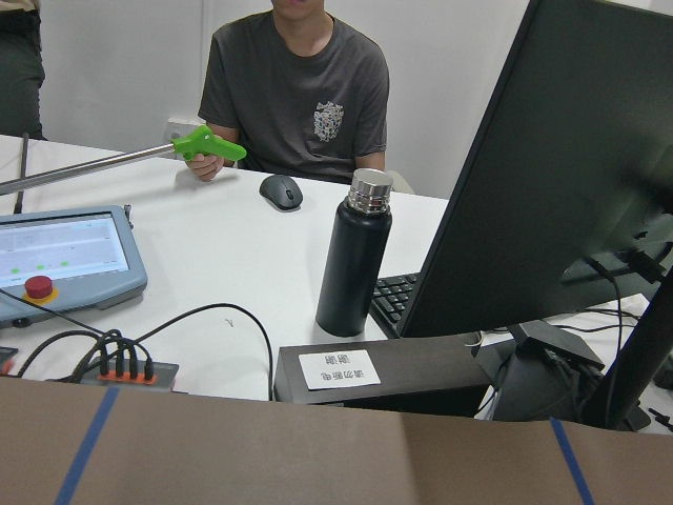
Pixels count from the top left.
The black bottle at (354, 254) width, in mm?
72 mm or so.
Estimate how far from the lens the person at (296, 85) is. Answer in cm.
Approximately 118.5 cm.
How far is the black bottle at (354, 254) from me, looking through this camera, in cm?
Roughly 59.1 cm from the viewpoint.
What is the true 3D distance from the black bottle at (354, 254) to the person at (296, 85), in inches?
I get 28.7 in.
